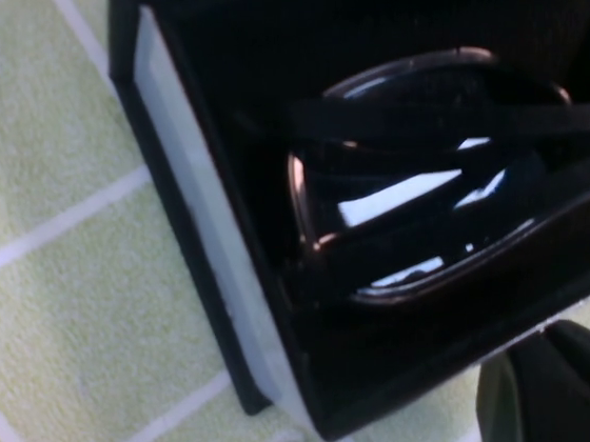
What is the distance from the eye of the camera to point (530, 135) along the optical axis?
4.02 inches

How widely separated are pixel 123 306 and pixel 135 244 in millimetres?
11

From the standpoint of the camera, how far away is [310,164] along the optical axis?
3.82 inches

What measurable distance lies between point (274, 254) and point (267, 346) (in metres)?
0.01

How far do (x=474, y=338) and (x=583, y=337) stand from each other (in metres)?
0.02

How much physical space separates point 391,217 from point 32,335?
65 millimetres

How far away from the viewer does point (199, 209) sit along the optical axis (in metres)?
0.10

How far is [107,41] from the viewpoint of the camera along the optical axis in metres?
0.12

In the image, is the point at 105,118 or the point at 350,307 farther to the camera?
the point at 105,118

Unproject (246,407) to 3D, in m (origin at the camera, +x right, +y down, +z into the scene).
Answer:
(-0.009, 0.035, 0.117)

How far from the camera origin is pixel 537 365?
3.63 inches

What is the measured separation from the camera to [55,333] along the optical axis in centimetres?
11.1

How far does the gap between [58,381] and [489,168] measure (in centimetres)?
8.1

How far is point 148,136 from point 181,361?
0.136 feet

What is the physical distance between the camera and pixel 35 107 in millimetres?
113

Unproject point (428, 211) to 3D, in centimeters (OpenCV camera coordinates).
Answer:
(2.1, -0.2, 9.9)

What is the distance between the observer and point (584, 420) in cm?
7.7

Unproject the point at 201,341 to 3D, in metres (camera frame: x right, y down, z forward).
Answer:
(-0.017, 0.022, 0.117)

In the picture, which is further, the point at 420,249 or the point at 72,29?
the point at 72,29

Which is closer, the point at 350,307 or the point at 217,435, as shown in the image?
the point at 350,307

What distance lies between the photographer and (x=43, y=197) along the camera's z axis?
0.369 feet
